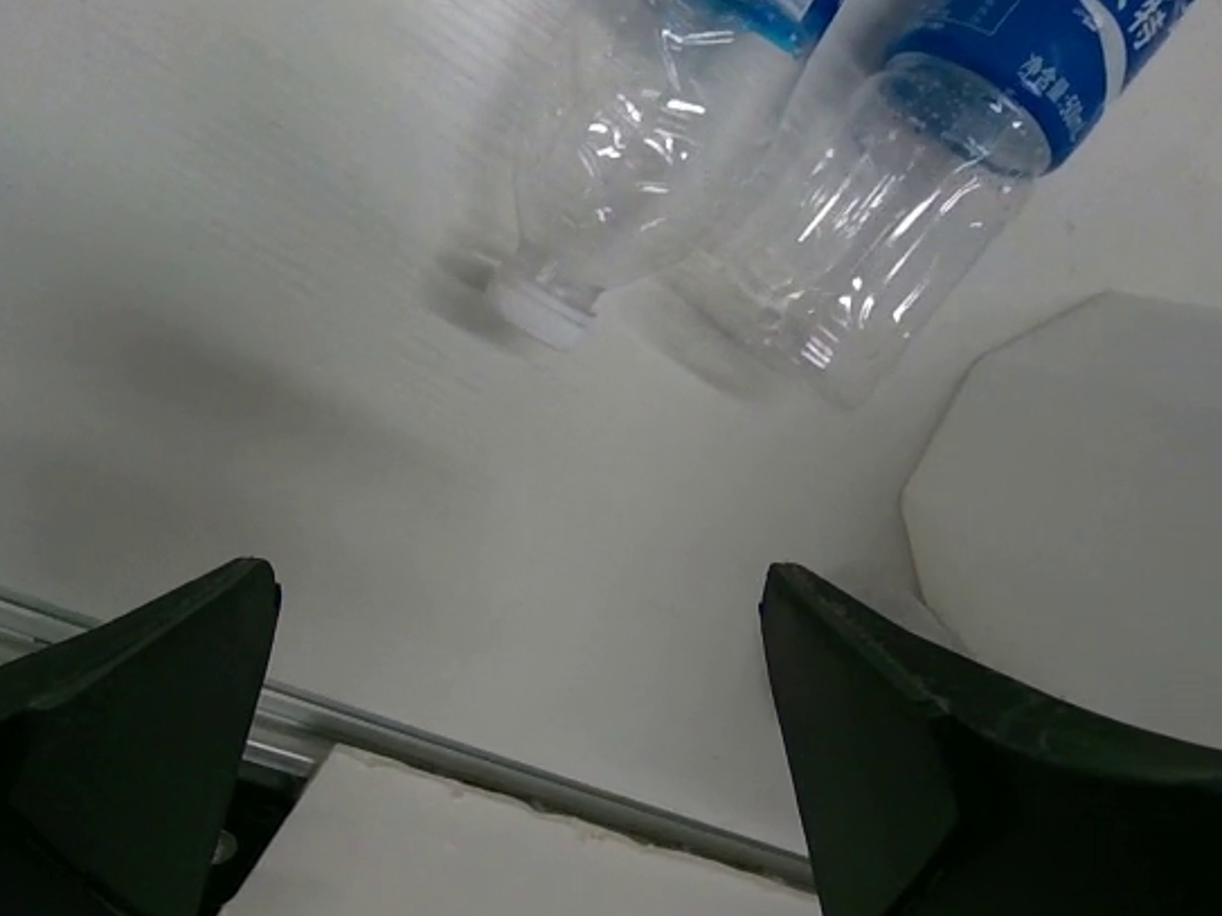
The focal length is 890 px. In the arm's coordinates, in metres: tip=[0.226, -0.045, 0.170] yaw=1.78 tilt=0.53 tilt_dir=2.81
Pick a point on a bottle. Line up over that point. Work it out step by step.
Bottle: pixel (685, 46)
Spot straight below the gripper: (393, 334)
Offset right in the picture ~ 0.091 m
Offset up in the picture ~ 0.085 m
Picture right, in the arm's axes = (cos(yaw), sin(yaw)) = (cos(1.78), sin(1.78)) = (-0.208, 0.978)
Picture up, in the arm's axes = (-sin(yaw), cos(yaw)) = (-0.978, -0.208)
Move = offset right * picture right + offset up * picture up = 0.091 * (-0.208, 0.978) + 0.085 * (-0.978, -0.208) = (-0.102, 0.071) m
New position = tip + move = (0.226, -0.045) + (-0.102, 0.071) = (0.124, 0.026) m
Length of the move = sqrt((-0.102)**2 + 0.071**2) = 0.124 m
Lined up to begin with (within 0.02 m)? 0.124 >= 0.02, so no
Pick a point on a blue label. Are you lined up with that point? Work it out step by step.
Blue label: pixel (1054, 16)
Spot straight below the gripper: (393, 334)
Offset right in the picture ~ 0.174 m
Offset up in the picture ~ 0.092 m
Picture right, in the arm's axes = (cos(yaw), sin(yaw)) = (cos(1.78), sin(1.78)) = (-0.208, 0.978)
Picture up, in the arm's axes = (-sin(yaw), cos(yaw)) = (-0.978, -0.208)
Move = offset right * picture right + offset up * picture up = 0.174 * (-0.208, 0.978) + 0.092 * (-0.978, -0.208) = (-0.126, 0.151) m
New position = tip + move = (0.226, -0.045) + (-0.126, 0.151) = (0.100, 0.106) m
Length of the move = sqrt((-0.126)**2 + 0.151**2) = 0.197 m
Lined up (within 0.02 m)? 0.197 >= 0.02, so no
